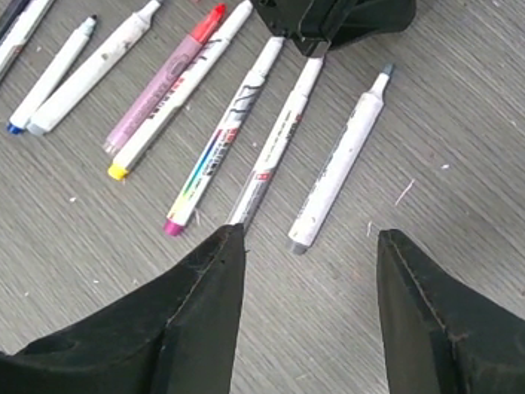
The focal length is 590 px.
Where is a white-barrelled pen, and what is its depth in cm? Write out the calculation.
Location: (73, 48)
Opposite edges: (11, 133), (96, 16)
Size in the image = √((96 − 11)² + (133 − 16)²) = 145 px
Physical size ≈ 8.4 cm
Depth = focal length × physical size ÷ size in the image = 590 × 8.4 ÷ 145 = 34.2 cm
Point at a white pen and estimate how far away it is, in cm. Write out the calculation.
Location: (333, 174)
Opposite edges: (293, 252), (390, 66)
Size in the image = √((390 − 293)² + (252 − 66)²) = 210 px
Physical size ≈ 11.1 cm
Depth = focal length × physical size ÷ size in the image = 590 × 11.1 ÷ 210 = 31.2 cm
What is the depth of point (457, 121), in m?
0.306
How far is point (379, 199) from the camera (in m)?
0.309
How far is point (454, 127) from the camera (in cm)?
30.6
